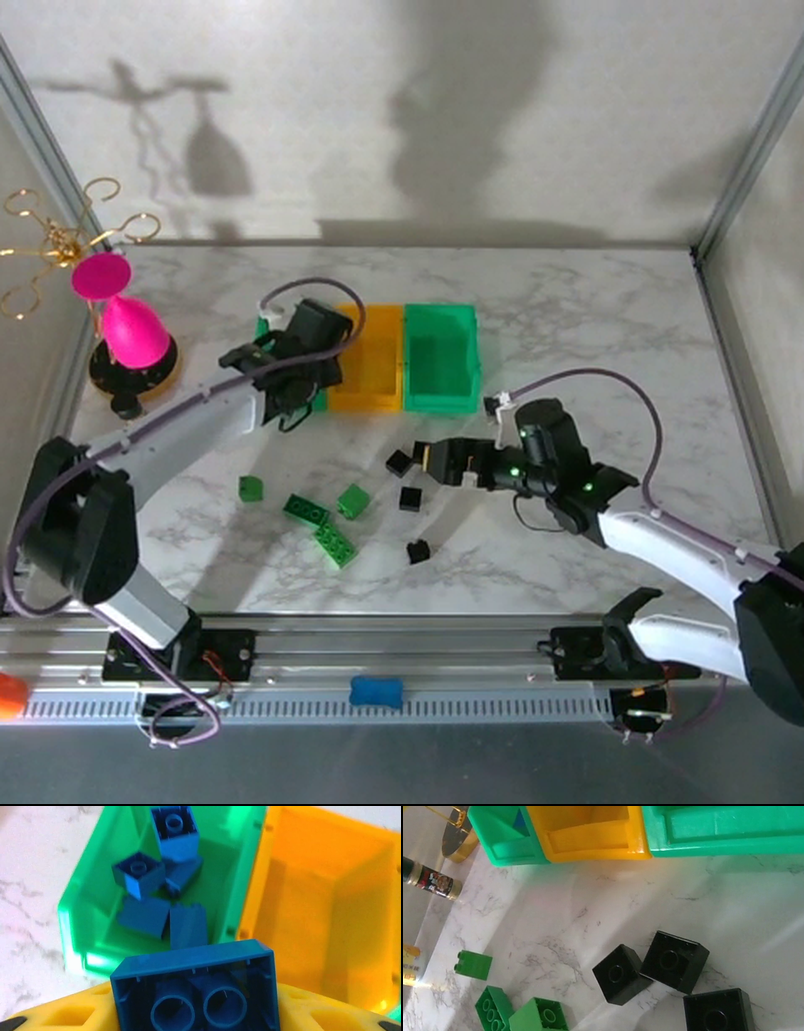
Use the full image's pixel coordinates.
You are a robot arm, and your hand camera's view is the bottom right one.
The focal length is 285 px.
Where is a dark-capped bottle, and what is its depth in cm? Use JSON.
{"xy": [424, 877], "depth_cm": 45.4}
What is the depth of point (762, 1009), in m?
0.160
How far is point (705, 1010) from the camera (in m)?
0.159
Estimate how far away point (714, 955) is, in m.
0.185
